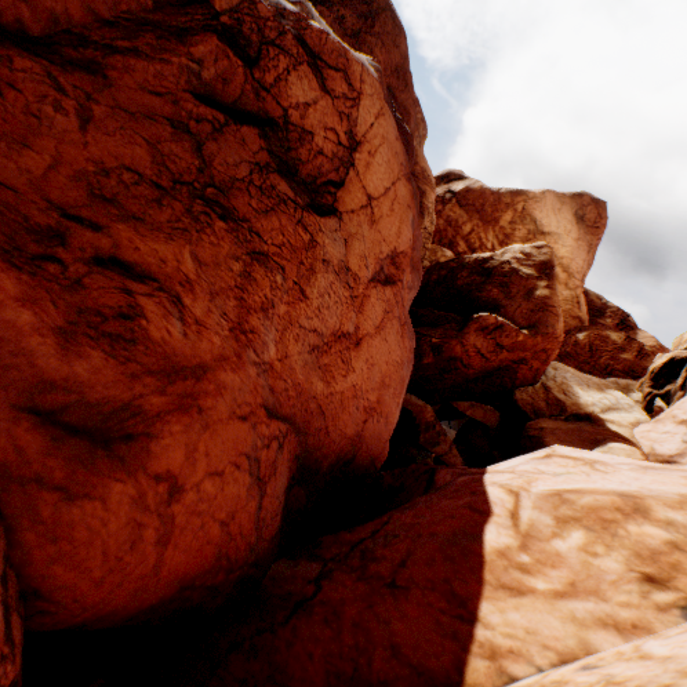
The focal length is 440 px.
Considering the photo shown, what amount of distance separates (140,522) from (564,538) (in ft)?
21.1

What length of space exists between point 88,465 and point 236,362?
114 inches

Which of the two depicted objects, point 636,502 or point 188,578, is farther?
point 636,502

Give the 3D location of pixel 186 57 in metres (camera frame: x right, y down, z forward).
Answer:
(-3.81, -6.96, 10.09)

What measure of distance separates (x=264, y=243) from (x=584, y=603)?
793 centimetres

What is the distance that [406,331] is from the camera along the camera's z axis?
15.9 meters

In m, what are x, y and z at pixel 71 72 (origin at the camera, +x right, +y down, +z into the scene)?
(-5.32, -5.29, 7.92)

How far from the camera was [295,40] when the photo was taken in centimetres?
1194

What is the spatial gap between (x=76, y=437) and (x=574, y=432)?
2814 centimetres

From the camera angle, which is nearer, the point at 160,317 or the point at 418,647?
the point at 160,317

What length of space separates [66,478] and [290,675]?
4600mm

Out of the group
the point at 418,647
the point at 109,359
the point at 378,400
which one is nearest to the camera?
the point at 109,359

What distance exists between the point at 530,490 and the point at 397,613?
10.8ft

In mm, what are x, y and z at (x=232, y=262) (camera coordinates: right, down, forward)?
(-2119, -1537, 8116)

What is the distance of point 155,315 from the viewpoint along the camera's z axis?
6.07 meters

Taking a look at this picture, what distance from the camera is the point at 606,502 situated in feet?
25.9

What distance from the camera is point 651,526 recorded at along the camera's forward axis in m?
7.36

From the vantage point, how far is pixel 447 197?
151ft

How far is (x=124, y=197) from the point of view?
7.10m

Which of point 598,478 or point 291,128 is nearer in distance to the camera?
point 598,478

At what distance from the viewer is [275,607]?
26.1ft

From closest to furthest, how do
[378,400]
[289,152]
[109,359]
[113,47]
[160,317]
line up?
[109,359], [160,317], [113,47], [289,152], [378,400]

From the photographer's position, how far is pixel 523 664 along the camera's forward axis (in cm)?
603
